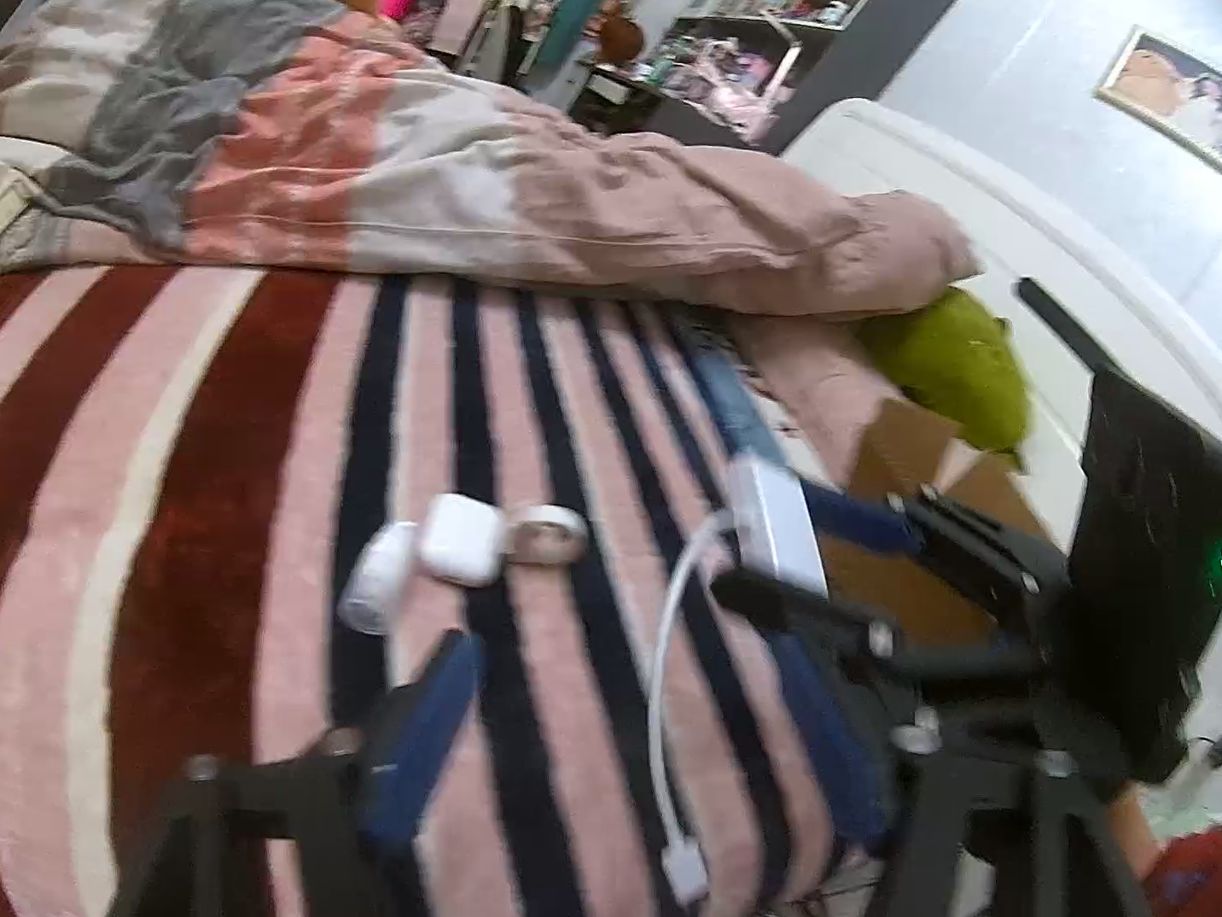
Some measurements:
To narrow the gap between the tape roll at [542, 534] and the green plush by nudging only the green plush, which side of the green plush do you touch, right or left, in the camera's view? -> right
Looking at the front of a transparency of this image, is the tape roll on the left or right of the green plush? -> left
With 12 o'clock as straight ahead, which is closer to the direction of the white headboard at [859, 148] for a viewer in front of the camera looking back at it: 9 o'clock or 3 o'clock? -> 9 o'clock
